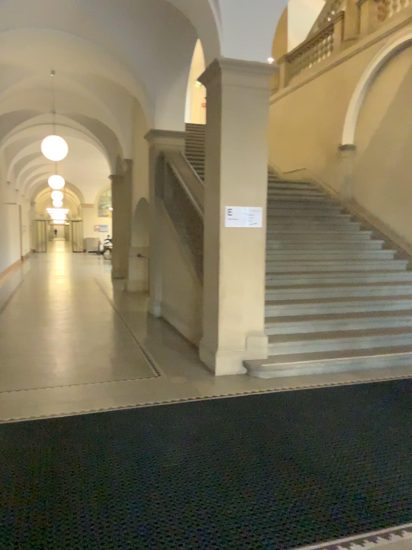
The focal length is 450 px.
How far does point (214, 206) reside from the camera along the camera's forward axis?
488cm

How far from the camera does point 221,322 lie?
486 cm

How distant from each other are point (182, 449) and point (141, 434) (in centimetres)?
39

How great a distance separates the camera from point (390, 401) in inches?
165

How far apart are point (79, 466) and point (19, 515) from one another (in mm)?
540

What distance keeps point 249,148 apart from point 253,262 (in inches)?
47.6

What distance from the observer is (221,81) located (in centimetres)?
466

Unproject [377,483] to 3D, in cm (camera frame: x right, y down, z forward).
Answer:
(108, 134, 283)

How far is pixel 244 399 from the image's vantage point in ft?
13.7

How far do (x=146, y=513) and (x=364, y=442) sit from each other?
1742mm

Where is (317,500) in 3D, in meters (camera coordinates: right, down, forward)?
(0.66, 1.35, 2.64)

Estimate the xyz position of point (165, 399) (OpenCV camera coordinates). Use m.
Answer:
(-0.37, 1.20, 4.16)

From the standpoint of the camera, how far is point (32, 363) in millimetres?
4848

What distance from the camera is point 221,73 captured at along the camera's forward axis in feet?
15.2

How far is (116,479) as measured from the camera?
283cm

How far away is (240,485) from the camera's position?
2.78m

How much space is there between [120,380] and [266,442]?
1813mm
